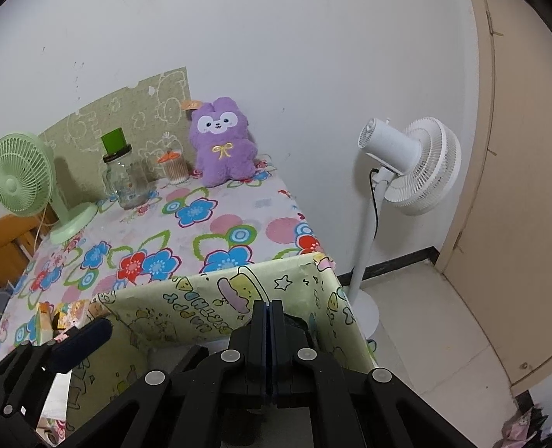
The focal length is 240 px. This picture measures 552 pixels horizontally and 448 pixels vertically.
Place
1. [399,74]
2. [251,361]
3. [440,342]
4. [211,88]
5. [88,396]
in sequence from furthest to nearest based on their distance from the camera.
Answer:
[440,342] → [399,74] → [211,88] → [88,396] → [251,361]

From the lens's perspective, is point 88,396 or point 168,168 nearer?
point 88,396

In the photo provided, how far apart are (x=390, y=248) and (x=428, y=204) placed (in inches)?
23.40

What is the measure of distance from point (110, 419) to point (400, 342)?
1.082 metres

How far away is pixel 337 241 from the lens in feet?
2.910

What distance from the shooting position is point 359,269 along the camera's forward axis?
0.786m

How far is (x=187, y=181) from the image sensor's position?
540 mm

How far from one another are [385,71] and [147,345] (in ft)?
2.691

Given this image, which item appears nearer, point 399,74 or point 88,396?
point 88,396

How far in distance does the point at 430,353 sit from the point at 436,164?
0.807 meters

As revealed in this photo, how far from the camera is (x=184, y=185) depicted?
0.523 m

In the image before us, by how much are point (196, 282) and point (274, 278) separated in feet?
0.185

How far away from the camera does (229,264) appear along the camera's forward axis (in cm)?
30.5

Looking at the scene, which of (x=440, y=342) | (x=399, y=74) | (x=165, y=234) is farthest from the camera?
(x=440, y=342)

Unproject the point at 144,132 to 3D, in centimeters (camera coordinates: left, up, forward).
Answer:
(33.3, 24.6, 51.9)

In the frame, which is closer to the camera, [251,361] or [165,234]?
[251,361]

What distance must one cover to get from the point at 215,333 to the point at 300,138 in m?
0.570

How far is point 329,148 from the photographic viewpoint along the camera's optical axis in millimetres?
670

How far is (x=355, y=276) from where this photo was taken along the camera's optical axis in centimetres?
81.3

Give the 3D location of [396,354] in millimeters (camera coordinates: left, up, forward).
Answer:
(-511, -524, 792)

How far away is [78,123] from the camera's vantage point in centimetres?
43.4

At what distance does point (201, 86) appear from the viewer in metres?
0.497

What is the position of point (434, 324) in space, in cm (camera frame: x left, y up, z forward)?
(-74.6, -44.4, 85.9)
